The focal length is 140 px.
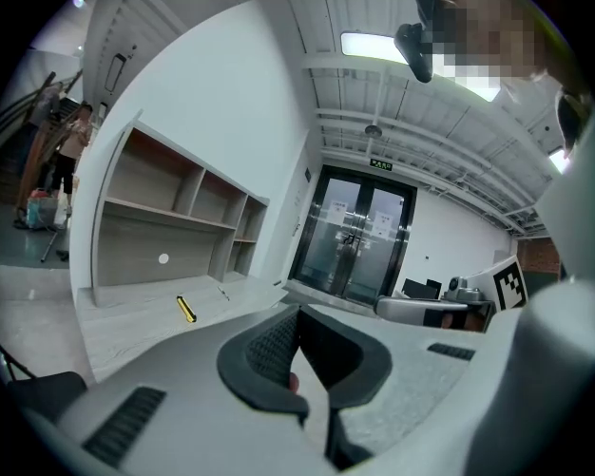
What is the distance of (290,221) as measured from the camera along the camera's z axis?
1.990m

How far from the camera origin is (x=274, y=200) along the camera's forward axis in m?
1.350

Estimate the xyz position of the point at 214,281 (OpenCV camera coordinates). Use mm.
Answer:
(-489, 258, 757)

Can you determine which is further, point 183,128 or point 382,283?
point 382,283

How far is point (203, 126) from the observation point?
489mm

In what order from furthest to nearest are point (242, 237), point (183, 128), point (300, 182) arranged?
point (300, 182) → point (242, 237) → point (183, 128)

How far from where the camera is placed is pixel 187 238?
62.6 centimetres

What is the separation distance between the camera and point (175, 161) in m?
0.446

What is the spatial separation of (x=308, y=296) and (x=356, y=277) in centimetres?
93.7

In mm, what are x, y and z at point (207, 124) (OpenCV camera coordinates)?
(-422, -531, 502)

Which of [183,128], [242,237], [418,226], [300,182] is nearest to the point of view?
[183,128]

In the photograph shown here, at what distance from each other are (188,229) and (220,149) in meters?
0.444

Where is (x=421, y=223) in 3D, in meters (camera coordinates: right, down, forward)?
(2.226, -0.255, 2.091)

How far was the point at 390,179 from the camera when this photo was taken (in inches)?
89.59

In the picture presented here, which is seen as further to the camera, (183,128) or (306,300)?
(306,300)

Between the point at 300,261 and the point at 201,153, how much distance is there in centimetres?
235.4

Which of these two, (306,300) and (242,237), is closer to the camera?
(242,237)

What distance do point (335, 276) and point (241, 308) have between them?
2179mm

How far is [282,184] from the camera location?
1.393m

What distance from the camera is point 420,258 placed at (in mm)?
2060

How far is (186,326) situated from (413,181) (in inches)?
133.52

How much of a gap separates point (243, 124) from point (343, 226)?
222.7 cm

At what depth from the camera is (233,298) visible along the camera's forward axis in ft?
2.166
